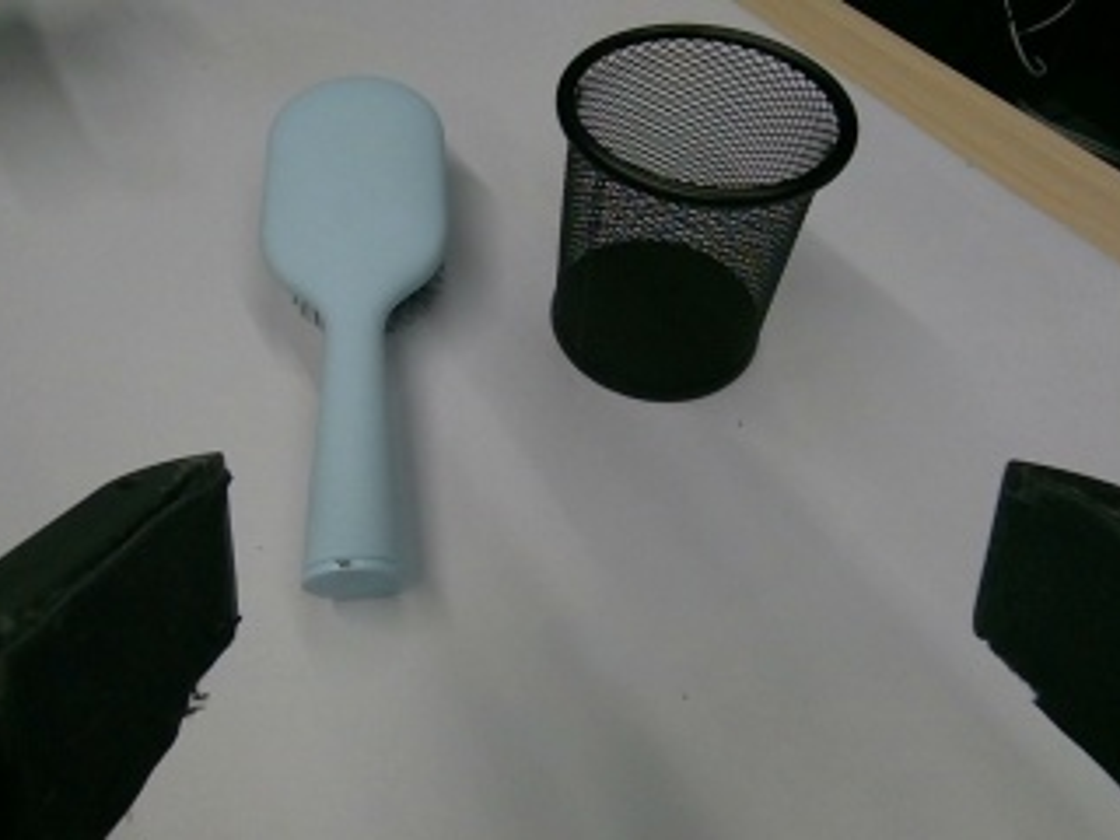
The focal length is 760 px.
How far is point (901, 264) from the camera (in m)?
0.329
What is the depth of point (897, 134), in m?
0.380
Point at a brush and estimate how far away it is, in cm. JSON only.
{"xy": [355, 148], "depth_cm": 29.8}
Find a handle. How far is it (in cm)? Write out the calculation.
Position in the image: (351, 568)
Endpoints: (316, 458), (390, 458)
Size in the image = 390 - 316 = 74 px
Physical size ~ 2.3 cm
Depth = focal length * physical size / size in the image = 760 * 2.3 / 74 = 23.6 cm
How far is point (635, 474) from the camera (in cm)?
26.9
